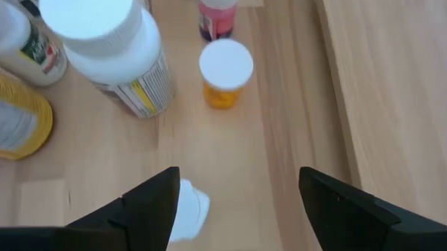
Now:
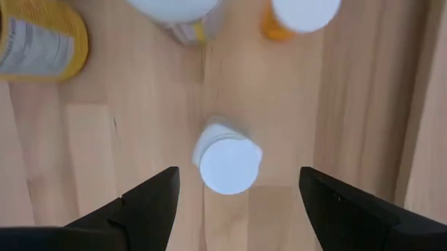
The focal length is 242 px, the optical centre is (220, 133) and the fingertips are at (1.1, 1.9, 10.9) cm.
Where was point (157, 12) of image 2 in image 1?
[96, 73]
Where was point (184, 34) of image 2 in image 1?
[131, 101]
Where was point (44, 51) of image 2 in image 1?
[4, 122]
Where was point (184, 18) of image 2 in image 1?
[121, 78]
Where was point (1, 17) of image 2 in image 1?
out of view
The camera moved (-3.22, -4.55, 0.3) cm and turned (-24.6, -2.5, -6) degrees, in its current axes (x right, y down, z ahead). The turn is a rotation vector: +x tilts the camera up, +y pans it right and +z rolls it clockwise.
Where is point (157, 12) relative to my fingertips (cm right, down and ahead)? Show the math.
In image 1: (96, 73)
Lens distortion: small
Corrected for the turn = (96, 73) rotated by (24.6, 2.5, 6) degrees = (95, -73)
Disparity in y = -73 - 12 = -85 px
Pixels from centre = -73 - 133 = -206 px
Depth = (focal length · move down - pixels from centre · move ahead) / disparity = (242 · (-4.55) - (-206) · 0.3) / (-85) = (-1101.1 - (-61.8)) / (-85) = -1039.3 / (-85) = 12.2 cm
Right of the camera = (x - centre x) · depth / focal length = (157 - 220) · 12.2 / 242 = -3.2 cm
Down from the camera = (y - centre y) · depth / focal length = (12 - 133) · 12.2 / 242 = -6.1 cm
From the fingertips = (right, down, depth) - fingertips = (-3.2, -6.1, 12.2) - (1.1, 1.9, 10.9) = (-4.3, -8.0, 1.3) cm
Is that point where the fingertips would close? no
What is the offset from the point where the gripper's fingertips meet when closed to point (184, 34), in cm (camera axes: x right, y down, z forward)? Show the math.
In image 1: (131, 101)
Lens distortion: small
Corrected for the turn = (131, 101) rotated by (24.6, 2.5, 6) degrees = (139, -28)
Disparity in y = -28 - 34 = -62 px
Pixels from centre = -28 - 133 = -161 px
Depth = (focal length · move down - pixels from centre · move ahead) / disparity = (242 · (-4.55) - (-161) · 0.3) / (-62) = (-1101.1 - (-48.3)) / (-62) = -1052.8 / (-62) = 17.0 cm
Right of the camera = (x - centre x) · depth / focal length = (184 - 220) · 17.0 / 242 = -2.5 cm
Down from the camera = (y - centre y) · depth / focal length = (34 - 133) · 17.0 / 242 = -7.0 cm
From the fingertips = (right, down, depth) - fingertips = (-2.5, -7.0, 17.0) - (1.1, 1.9, 10.9) = (-3.6, -8.9, 6.1) cm
Is that point where the fingertips would close? no
